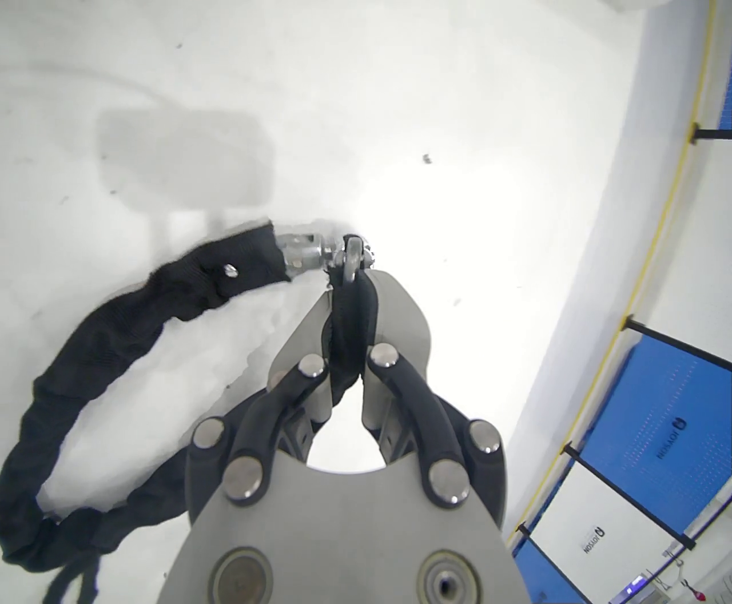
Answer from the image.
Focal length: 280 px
- Is the camera closer to the point at (462, 78) than to the lock at pixel (327, 253)?
- Nope
- Is the camera closer to the point at (423, 50) than to the point at (554, 420)?
- Yep
- Is the camera closer to the point at (243, 380) than to the point at (455, 398)?
- Yep
